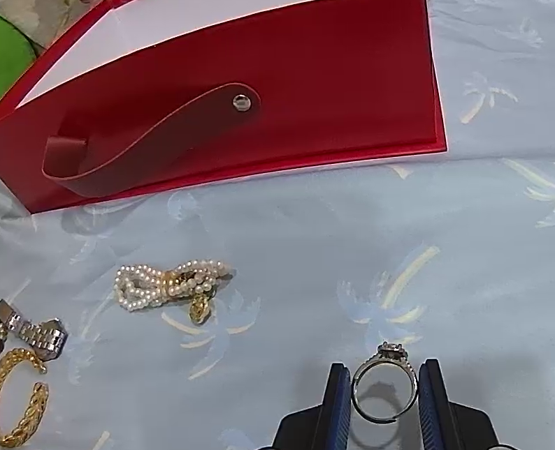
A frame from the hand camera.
[request] From where the camera stands, is the surface at 475,251 or the surface at 474,11 closer?
[reply] The surface at 475,251 is nearer the lens.
[request] Is distance camera to the surface at 273,106 smaller than 12 centimetres? Yes or no?
[reply] no
[request] Give the depth of the surface at 501,337 relative to the camera. Report lengths in cm.
[reply] Maybe 13.6 centimetres.
[request] Need depth of the surface at 170,183 from the camera. Report lengths in cm.
[reply] It's 25.7 centimetres away.
[request] Along the viewing direction, how far away is the surface at 231,151? Report lengths in cm.
[reply] Estimated at 24.3 centimetres.
